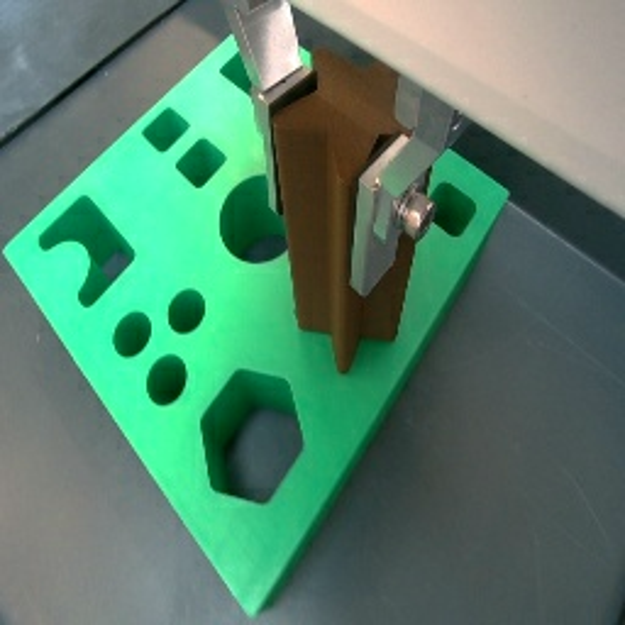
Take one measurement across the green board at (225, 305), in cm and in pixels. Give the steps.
Physical size ~ 23.7 cm
Endpoints: (57, 200), (388, 407)
Size in pixels = sqrt((388 - 57)**2 + (407 - 200)**2) = 390 px
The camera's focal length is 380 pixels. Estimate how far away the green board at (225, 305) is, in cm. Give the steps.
Distance from the camera = focal length * physical size / size in pixels = 380 * 23.7 / 390 = 23.1 cm
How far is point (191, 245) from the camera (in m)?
0.24
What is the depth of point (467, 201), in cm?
24.1
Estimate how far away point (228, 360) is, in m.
0.21
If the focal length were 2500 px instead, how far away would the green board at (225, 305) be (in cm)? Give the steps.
Distance from the camera = focal length * physical size / size in pixels = 2500 * 23.7 / 390 = 151.9 cm
